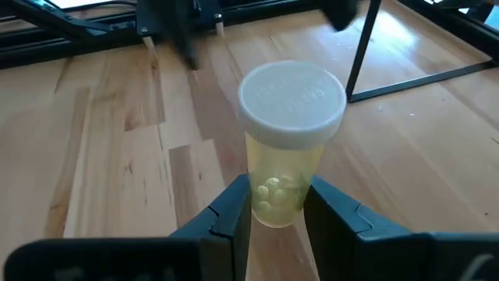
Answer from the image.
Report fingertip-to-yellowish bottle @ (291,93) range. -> approx. 0.054m
